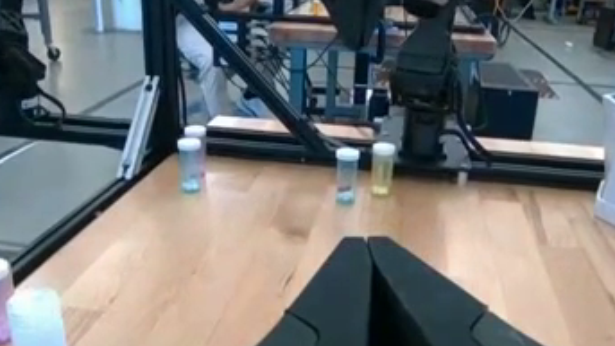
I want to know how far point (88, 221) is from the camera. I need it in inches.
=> Close to 25.1 in.
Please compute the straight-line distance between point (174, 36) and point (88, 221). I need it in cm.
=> Looks like 29.1 cm.
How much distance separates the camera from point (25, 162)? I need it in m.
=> Close to 3.056 m.
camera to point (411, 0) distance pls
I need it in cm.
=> 50.5 cm or so.
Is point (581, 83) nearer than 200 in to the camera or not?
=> Yes
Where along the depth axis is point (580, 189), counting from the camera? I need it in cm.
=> 75.1 cm or so.
